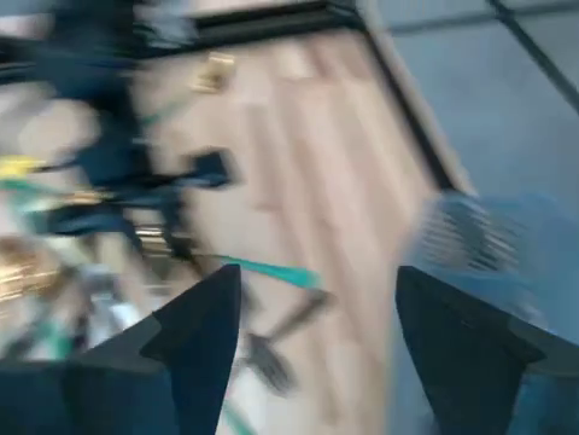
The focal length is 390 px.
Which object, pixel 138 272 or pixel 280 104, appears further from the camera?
pixel 280 104

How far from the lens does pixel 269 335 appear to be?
41.3cm

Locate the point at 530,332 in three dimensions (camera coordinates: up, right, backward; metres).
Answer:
(-0.021, 0.043, -0.071)

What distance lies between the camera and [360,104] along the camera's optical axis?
22.54 inches

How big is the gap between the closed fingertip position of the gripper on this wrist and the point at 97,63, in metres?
0.28

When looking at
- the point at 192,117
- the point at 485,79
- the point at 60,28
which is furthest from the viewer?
the point at 485,79

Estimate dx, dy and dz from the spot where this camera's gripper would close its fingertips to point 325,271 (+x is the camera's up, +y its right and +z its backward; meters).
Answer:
(-0.043, 0.031, -0.337)

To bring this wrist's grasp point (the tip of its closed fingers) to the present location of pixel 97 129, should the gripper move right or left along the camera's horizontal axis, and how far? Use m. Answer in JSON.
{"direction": "left", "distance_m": 0.163}

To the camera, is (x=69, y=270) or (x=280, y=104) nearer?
(x=69, y=270)

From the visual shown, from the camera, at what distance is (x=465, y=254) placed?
328 mm

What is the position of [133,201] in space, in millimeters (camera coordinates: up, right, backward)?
(15, -143, -359)

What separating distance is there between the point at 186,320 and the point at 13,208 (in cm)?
54.1

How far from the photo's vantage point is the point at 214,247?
1.521 ft

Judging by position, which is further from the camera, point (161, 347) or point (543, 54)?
point (543, 54)

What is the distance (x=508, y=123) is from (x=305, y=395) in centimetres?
150.1

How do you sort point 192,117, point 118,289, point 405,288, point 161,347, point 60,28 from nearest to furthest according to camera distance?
point 161,347 → point 405,288 → point 60,28 → point 118,289 → point 192,117

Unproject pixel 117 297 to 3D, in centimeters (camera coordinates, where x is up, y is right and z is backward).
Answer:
(-8.8, -19.0, -43.1)

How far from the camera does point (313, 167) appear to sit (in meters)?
0.52

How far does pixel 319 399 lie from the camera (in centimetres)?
38.2

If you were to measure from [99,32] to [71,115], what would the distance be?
318mm

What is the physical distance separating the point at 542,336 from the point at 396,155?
47.7 cm

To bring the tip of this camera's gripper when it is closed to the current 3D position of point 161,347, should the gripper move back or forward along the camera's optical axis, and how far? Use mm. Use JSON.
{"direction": "back", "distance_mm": 47}

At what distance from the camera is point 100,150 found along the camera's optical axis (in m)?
0.31

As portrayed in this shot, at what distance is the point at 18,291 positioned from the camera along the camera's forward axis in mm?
434

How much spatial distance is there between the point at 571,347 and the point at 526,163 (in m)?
1.59

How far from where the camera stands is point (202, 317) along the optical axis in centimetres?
7.3

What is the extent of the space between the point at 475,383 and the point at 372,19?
0.69m
